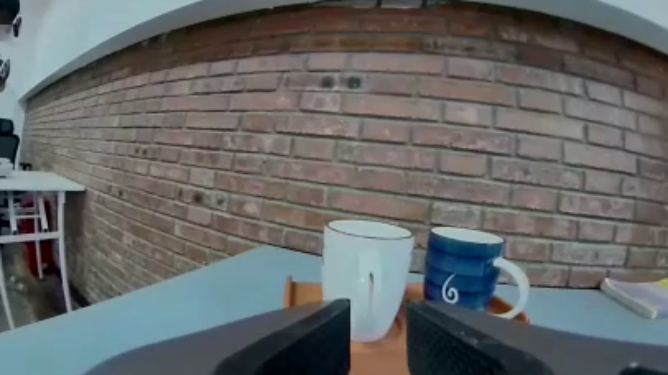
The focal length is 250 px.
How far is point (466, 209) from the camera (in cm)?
53.1
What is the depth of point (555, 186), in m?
0.494
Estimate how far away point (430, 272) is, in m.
0.223
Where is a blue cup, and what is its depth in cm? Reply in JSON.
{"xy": [464, 263], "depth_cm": 20.2}
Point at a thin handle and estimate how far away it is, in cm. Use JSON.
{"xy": [505, 265], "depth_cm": 19.4}
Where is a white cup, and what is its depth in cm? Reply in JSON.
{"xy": [366, 257], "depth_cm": 16.3}
